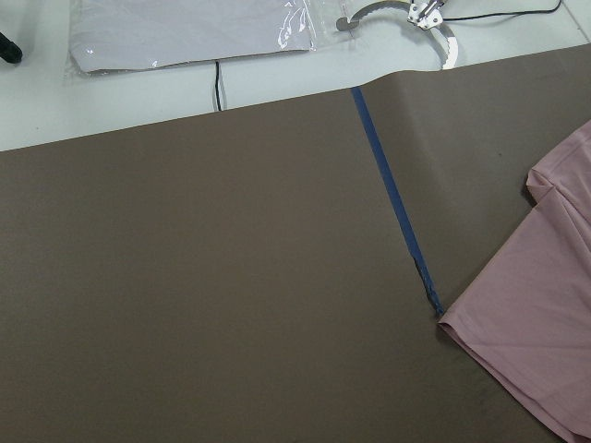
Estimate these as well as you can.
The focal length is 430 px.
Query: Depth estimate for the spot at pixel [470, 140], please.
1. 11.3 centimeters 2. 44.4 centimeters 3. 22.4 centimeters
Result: 2
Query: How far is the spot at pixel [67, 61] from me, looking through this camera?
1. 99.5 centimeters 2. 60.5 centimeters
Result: 2
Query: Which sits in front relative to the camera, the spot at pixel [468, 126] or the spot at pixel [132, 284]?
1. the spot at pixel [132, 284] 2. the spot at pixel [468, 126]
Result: 1
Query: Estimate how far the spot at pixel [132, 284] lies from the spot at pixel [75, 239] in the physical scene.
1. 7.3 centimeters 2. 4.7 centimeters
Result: 1
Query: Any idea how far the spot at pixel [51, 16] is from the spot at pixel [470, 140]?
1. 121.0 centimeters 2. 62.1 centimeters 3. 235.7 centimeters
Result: 2
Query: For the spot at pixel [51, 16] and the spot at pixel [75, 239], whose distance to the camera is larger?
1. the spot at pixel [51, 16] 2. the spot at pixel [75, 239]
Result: 1
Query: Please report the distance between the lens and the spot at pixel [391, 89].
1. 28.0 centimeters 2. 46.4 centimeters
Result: 2
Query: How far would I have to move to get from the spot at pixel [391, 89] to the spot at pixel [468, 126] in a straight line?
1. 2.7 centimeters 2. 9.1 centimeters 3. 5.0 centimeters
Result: 2
